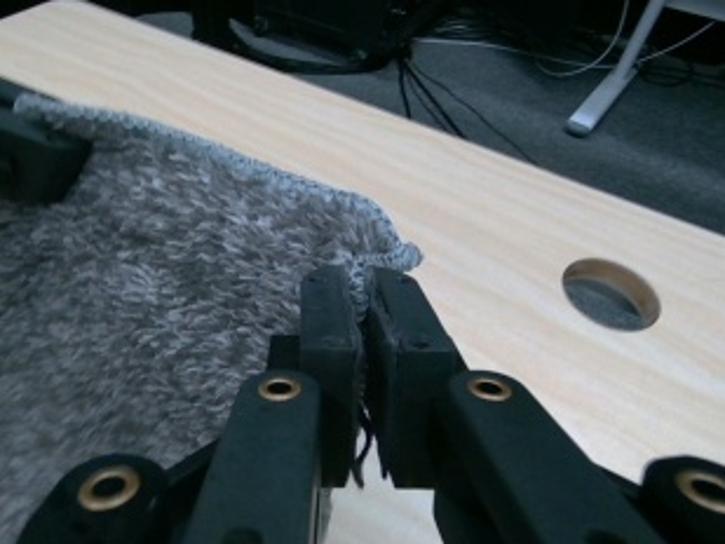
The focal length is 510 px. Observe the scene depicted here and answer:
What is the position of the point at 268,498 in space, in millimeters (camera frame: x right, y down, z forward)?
(-10, 23, 51)

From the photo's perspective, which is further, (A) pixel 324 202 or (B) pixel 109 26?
(B) pixel 109 26

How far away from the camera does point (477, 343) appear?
257 millimetres

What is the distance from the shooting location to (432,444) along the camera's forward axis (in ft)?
0.250

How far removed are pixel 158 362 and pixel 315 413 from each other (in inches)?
3.18

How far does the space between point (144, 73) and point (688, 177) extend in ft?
4.952

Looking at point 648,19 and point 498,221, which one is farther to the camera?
point 648,19

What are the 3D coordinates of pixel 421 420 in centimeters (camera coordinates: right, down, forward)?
(0.8, 2.2, 7.7)

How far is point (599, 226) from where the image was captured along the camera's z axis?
32.4 centimetres

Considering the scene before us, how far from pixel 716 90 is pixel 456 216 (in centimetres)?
195.4

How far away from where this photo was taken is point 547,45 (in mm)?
1814

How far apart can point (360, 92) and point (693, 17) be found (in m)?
1.092

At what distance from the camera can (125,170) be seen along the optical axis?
0.129 metres

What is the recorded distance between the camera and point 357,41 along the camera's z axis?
167.0cm

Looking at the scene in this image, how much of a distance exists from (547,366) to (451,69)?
5.558 feet

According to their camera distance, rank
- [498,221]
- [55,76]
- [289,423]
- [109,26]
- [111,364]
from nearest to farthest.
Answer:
[289,423], [111,364], [498,221], [55,76], [109,26]

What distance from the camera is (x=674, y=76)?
1855mm

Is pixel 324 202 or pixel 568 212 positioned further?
pixel 568 212

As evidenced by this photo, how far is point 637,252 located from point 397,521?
8.41 inches

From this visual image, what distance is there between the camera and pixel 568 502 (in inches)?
2.04

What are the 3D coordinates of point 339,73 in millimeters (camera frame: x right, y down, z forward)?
(-81, -654, 1683)

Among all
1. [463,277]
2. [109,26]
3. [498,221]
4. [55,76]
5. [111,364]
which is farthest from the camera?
[109,26]

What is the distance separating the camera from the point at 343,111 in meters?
0.386
